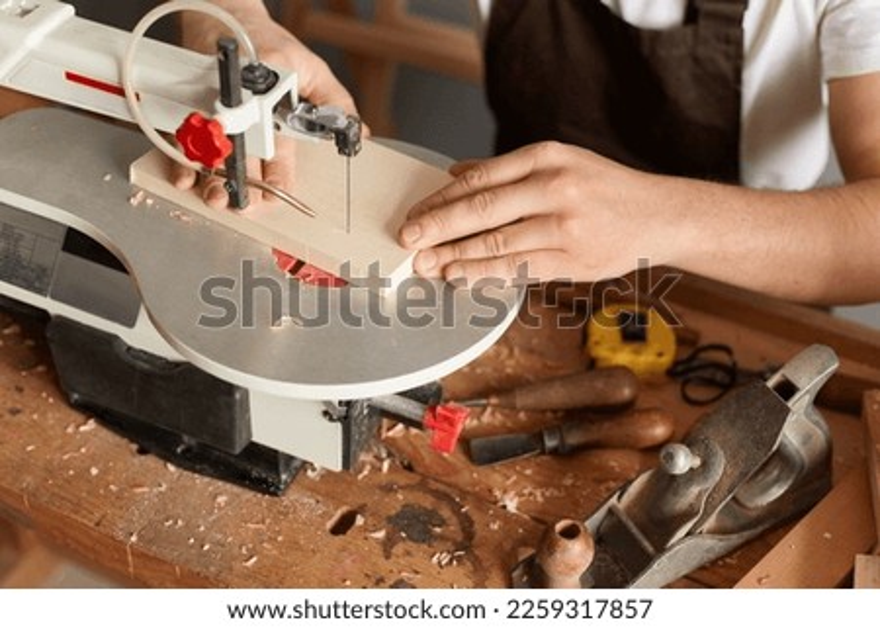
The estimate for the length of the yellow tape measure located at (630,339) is 6cm.
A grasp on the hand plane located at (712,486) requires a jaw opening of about 7cm.
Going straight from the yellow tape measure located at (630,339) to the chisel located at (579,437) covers 10cm.
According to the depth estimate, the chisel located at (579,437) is 125cm from the camera.
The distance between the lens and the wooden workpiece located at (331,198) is 121cm.
